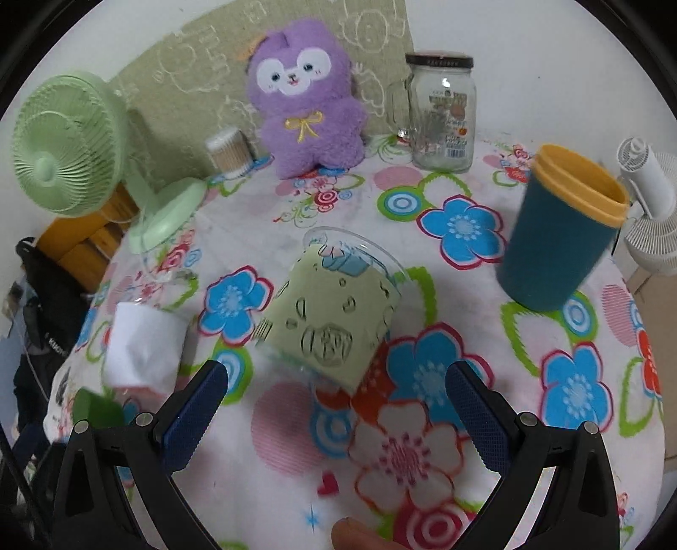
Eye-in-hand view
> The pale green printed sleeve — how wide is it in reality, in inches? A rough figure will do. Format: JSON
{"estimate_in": 2}
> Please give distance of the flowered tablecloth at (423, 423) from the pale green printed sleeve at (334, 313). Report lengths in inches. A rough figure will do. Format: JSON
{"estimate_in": 3}
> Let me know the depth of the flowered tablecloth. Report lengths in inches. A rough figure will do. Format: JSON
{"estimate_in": 5}
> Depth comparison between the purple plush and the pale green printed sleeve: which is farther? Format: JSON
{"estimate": "purple plush"}
